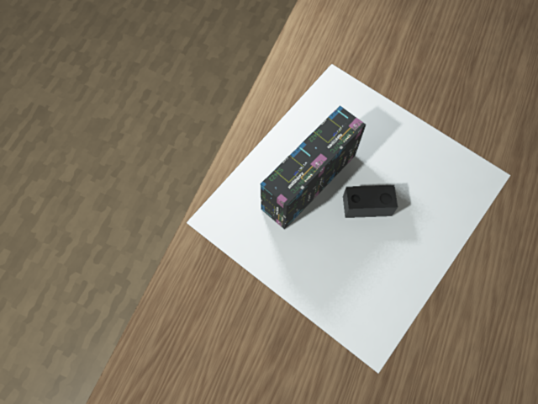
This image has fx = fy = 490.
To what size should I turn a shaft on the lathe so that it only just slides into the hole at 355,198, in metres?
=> 0.015 m
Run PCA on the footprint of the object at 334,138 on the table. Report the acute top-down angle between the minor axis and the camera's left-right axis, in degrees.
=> 42°
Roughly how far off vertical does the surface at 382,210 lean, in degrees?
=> 2°
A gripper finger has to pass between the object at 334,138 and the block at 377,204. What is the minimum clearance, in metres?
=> 0.033 m
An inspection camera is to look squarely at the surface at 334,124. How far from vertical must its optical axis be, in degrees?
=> 0°
